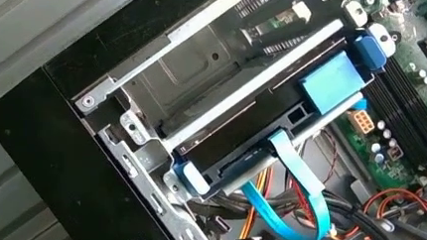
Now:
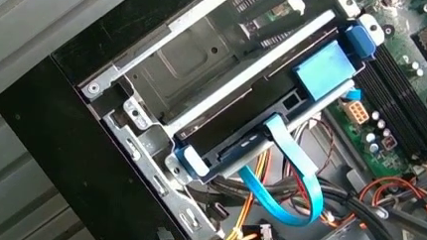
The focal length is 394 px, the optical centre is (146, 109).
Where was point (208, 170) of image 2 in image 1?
[208, 187]
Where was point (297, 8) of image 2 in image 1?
[302, 15]
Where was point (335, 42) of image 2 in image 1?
[343, 53]
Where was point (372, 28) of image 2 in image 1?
[383, 38]
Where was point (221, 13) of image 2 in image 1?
[223, 19]
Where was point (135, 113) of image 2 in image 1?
[132, 127]
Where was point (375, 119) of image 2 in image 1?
[381, 129]
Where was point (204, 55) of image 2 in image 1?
[204, 61]
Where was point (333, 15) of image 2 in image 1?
[341, 24]
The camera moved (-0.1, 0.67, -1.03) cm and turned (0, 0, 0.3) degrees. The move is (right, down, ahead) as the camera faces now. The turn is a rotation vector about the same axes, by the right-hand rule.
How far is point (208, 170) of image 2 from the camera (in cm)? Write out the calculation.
Match in image 1: (208, 187)
Lens distortion: small
Corrected for the turn = (208, 187) rotated by (0, 0, -0.3) degrees = (208, 187)
Shift in y = 187 - 170 = 17 px
Pixels from centre = 187 - 109 = 78 px
Depth = (focal length × move down - pixels from centre × move ahead) / shift = (394 × 0.67 - 78 × (-1.03)) / 17 = (263.98 - (-80.34)) / 17 = 344.32 / 17 = 20.3 cm
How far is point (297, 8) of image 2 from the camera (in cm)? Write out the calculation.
Match in image 1: (302, 15)
Lens distortion: small
Corrected for the turn = (302, 15) rotated by (0, 0, -0.3) degrees = (302, 14)
Shift in y = 14 - 8 = 6 px, too small to triangulate
Depth by eye ≈ 24.1 cm
